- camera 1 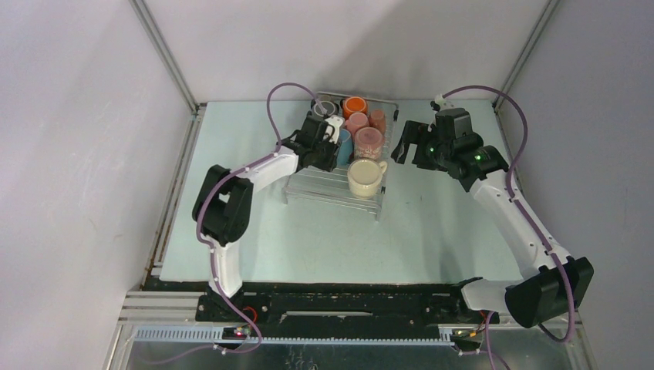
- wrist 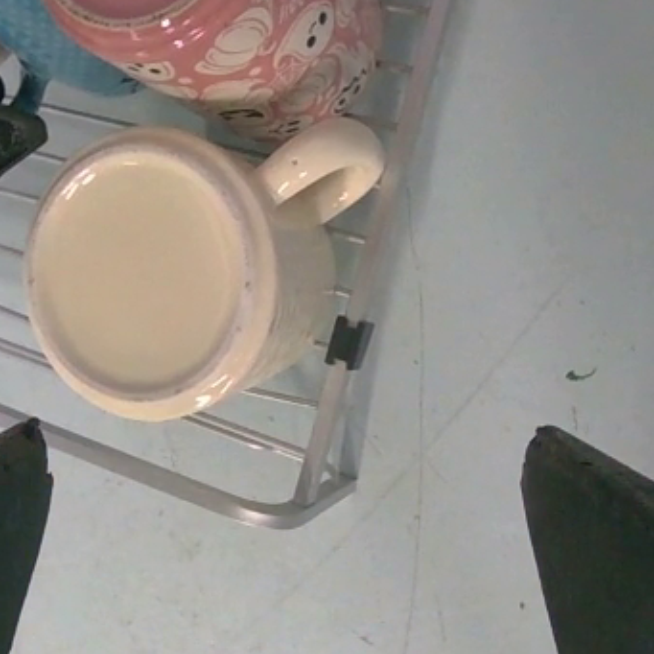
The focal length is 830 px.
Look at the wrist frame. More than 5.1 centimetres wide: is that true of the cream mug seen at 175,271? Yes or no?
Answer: Yes.
